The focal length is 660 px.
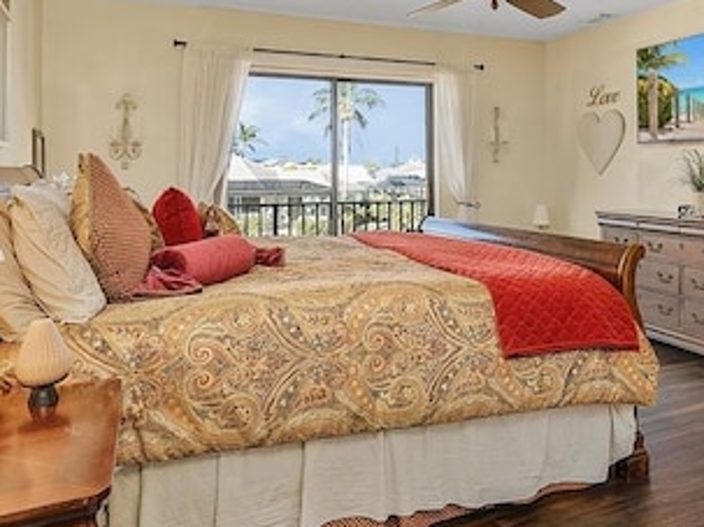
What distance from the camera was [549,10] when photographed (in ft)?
11.1

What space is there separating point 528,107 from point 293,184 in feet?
7.92

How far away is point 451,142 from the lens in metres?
5.87

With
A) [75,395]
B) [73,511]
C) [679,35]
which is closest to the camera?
[73,511]

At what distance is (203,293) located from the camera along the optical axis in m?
2.25

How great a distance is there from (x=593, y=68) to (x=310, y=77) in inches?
99.5

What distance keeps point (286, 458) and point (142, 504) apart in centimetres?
42

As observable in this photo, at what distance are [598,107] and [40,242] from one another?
16.1 feet

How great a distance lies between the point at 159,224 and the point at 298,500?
1.36m

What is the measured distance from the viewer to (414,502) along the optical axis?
2344 mm

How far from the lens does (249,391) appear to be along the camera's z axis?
6.79 ft

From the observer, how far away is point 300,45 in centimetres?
542

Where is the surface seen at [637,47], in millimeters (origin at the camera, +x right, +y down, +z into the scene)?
(2346, -1774, 4994)

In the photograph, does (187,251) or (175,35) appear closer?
(187,251)

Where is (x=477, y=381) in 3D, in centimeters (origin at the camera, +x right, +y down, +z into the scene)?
(44, 40, 228)

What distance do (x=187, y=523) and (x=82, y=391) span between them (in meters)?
0.63

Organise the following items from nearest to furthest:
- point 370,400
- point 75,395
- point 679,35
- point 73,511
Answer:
point 73,511 → point 75,395 → point 370,400 → point 679,35

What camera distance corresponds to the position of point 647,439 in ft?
9.86

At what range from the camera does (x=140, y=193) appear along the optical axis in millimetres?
5328

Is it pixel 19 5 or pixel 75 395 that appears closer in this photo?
pixel 75 395

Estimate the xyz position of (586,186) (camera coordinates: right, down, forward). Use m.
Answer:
(2.19, -0.72, 5.85)

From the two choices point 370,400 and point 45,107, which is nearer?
point 370,400

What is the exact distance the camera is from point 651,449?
290 cm
